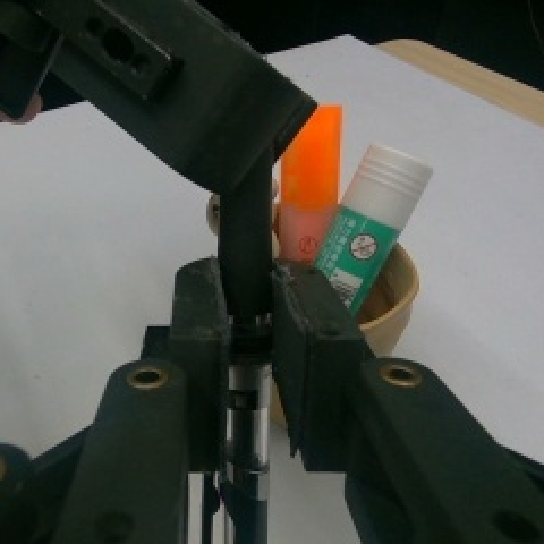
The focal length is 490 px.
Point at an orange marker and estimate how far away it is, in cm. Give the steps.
Pixel: (311, 155)
Opposite edges: (283, 181), (339, 184)
Apparent size = sqrt((339 - 283)^2 + (184 - 181)^2) = 56 px
Physical size: about 2.3 cm
Distance = focal length * physical size / apparent size = 490 * 2.3 / 56 = 20.1 cm
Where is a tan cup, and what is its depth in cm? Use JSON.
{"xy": [400, 266], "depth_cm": 19.1}
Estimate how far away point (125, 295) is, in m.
0.290
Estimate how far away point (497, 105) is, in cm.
46.2
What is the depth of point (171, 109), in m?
0.064
